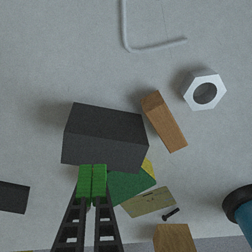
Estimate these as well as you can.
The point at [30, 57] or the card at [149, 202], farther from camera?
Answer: the card at [149, 202]
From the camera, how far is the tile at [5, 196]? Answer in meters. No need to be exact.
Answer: 0.29 m
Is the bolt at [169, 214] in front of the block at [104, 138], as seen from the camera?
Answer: no
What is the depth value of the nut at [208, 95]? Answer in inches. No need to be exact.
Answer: 9 in
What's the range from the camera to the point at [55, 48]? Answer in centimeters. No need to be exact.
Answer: 19 cm
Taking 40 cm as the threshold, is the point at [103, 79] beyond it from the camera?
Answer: no
